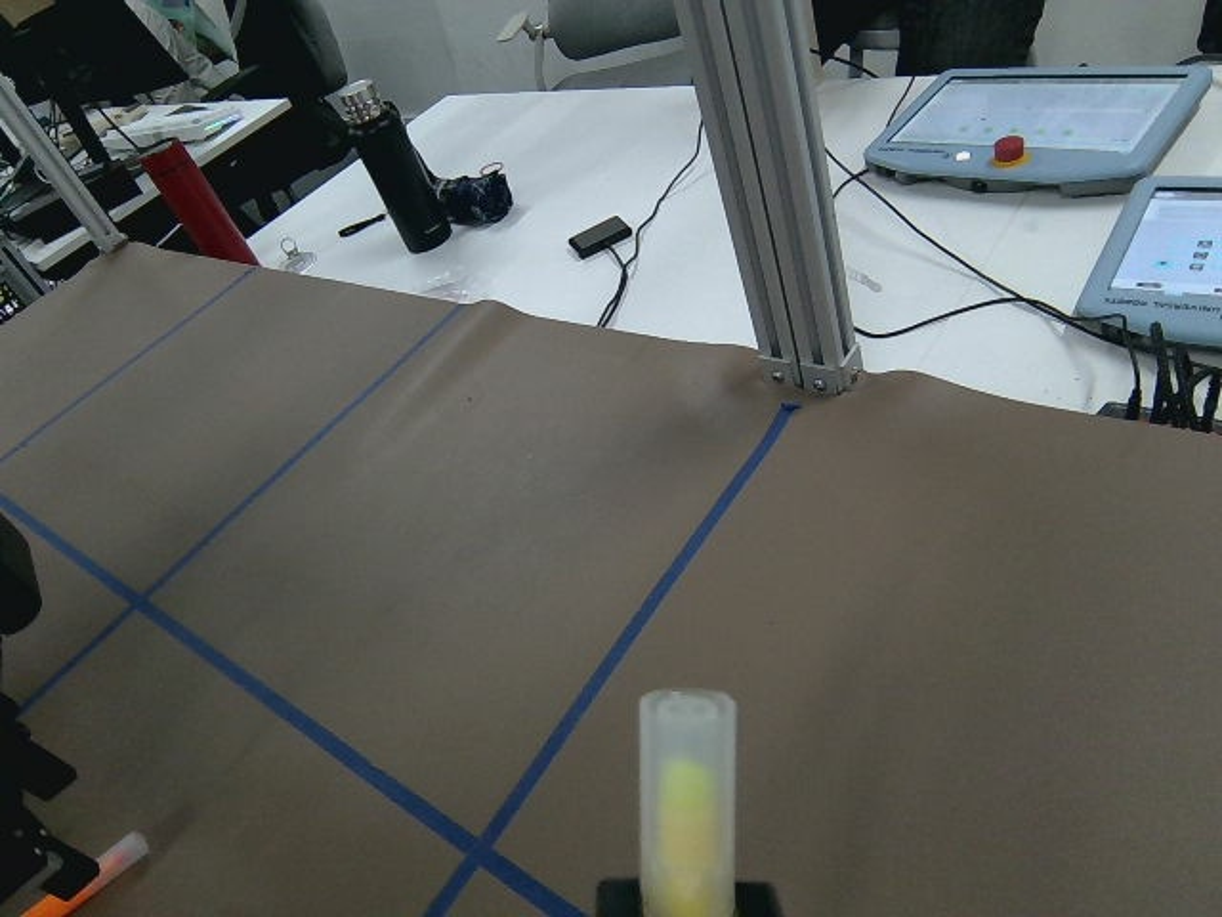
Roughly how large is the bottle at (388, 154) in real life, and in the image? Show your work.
Real span: about 23.0 cm
Edge pixels: (353, 83), (434, 245)
Span in pixels = sqrt((434 - 353)^2 + (245 - 83)^2) = 181 px
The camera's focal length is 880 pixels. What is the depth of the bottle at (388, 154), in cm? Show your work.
Depth = focal length * real span / span in pixels = 880 * 23.0 / 181 = 111.8 cm
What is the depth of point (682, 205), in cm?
111.9
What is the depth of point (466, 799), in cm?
48.1
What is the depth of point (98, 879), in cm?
50.6
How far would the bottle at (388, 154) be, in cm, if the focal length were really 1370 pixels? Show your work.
Depth = focal length * real span / span in pixels = 1370 * 23.0 / 181 = 174.1 cm
